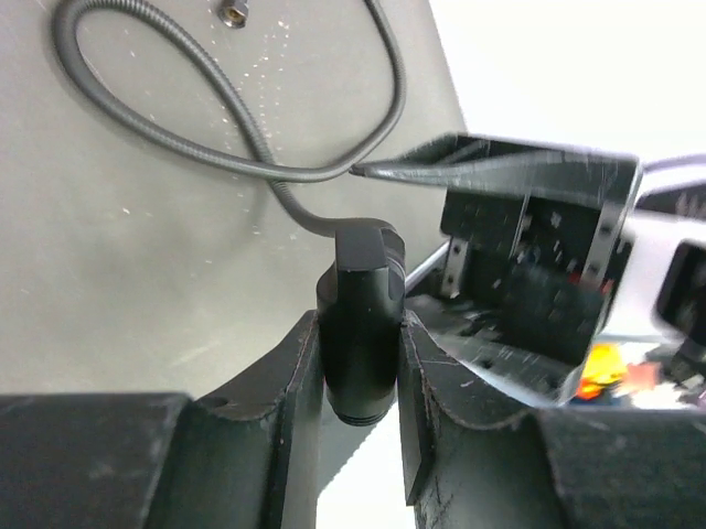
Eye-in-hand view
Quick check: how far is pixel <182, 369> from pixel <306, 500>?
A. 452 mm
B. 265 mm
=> B
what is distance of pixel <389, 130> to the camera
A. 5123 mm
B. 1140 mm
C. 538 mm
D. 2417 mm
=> C
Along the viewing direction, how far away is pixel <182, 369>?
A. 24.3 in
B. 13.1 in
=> B
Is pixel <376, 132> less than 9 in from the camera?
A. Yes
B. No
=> B
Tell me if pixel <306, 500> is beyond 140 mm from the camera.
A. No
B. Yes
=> A
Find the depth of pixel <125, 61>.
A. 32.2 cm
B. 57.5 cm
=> A
